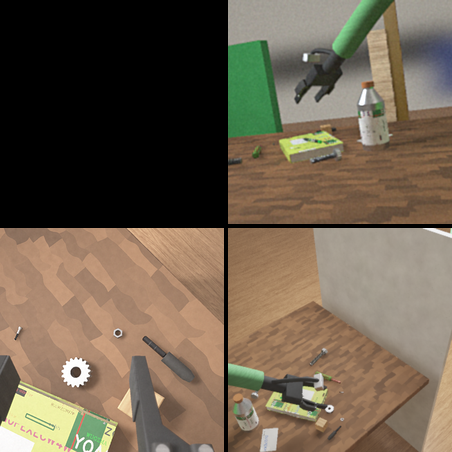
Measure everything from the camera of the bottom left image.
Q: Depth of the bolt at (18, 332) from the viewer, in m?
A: Approximately 0.247 m.
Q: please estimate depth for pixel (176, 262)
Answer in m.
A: Its depth is about 0.979 m.
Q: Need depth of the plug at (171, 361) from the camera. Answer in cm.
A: It's about 21.1 cm away.
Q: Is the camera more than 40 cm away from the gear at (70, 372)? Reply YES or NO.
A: NO.
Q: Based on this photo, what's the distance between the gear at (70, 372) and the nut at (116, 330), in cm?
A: Just about 7.0 cm.
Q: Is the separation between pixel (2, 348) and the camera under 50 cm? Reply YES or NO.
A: YES.
